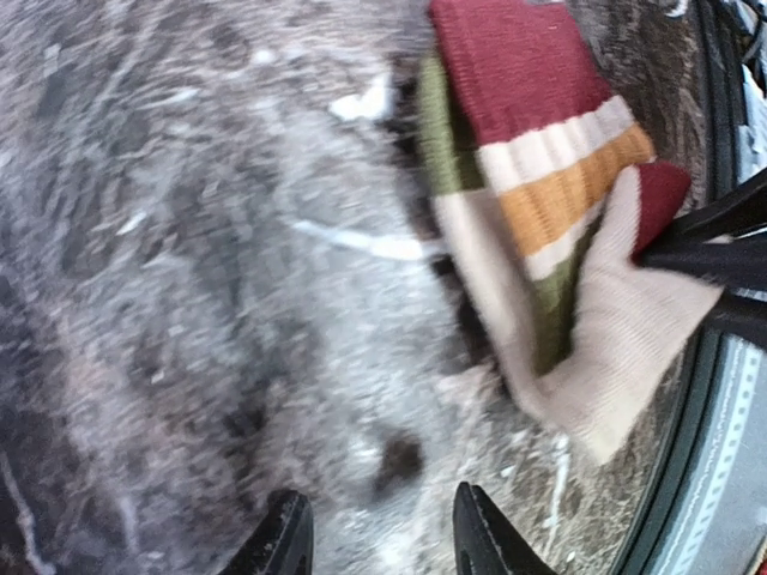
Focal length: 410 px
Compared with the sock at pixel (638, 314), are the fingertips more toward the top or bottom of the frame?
bottom
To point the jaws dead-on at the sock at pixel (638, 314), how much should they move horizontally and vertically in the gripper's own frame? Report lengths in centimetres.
6.5 centimetres right / 4.5 centimetres up
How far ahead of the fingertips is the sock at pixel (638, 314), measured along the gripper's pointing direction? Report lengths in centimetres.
1.7 centimetres
